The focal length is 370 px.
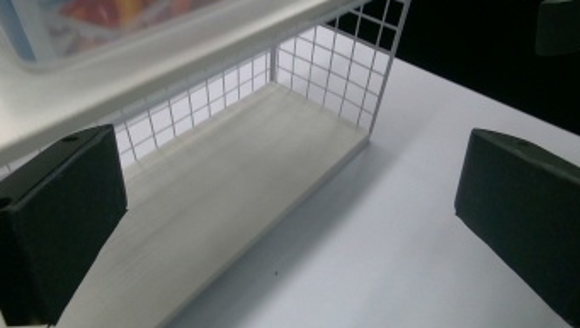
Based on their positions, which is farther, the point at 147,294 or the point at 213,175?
the point at 213,175

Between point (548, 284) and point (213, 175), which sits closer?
point (548, 284)

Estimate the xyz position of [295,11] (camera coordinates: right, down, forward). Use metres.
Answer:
(0.003, -0.089, 0.212)

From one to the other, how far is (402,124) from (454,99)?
108 millimetres

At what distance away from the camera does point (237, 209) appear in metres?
0.343

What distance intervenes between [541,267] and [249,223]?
275mm

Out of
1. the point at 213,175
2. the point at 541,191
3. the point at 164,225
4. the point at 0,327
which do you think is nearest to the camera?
the point at 541,191

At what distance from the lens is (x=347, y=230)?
355mm

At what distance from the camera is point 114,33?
162 millimetres

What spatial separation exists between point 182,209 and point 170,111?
14.5 cm

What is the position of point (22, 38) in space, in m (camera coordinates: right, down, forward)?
(-0.107, -0.050, 0.138)

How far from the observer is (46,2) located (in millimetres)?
134

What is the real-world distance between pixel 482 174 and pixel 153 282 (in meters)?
0.267

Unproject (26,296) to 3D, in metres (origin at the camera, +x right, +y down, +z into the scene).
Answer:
(-0.045, 0.023, 0.060)

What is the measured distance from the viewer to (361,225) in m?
0.361

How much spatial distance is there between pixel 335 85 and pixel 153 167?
27.7 cm

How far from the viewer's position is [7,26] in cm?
13.5

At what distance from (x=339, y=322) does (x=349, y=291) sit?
0.028m

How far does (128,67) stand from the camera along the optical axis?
0.525 ft

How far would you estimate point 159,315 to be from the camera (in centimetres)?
27.0

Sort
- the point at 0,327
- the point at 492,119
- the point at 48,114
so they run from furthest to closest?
the point at 492,119 > the point at 0,327 > the point at 48,114

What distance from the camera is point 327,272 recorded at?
0.323m

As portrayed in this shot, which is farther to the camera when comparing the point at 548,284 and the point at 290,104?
the point at 290,104
